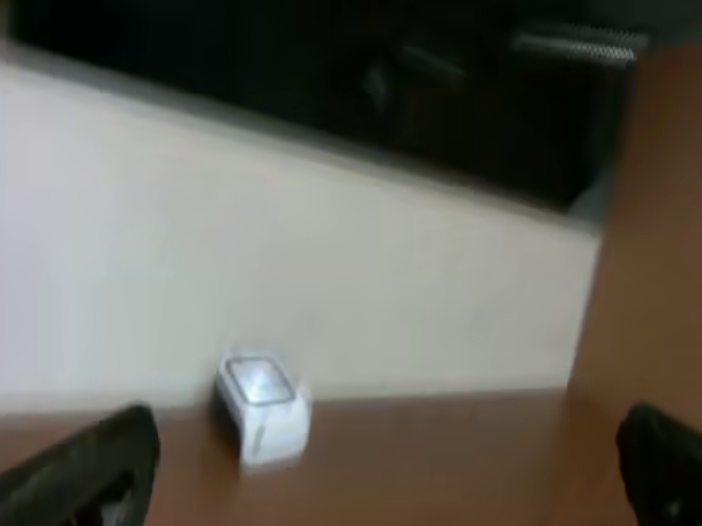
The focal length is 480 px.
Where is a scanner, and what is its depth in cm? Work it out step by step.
Pixel: (263, 406)
Opposite edges: (250, 353), (286, 459)
Size in pixels = √((286 - 250)² + (459 - 353)²) = 112 px
Actual size ≈ 13.3 cm
Distance from the camera = focal length × actual size / size in pixels = 480 × 13.3 / 112 = 57.0 cm
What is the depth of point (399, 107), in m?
0.79
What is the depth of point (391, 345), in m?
0.79
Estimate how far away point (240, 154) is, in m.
0.59
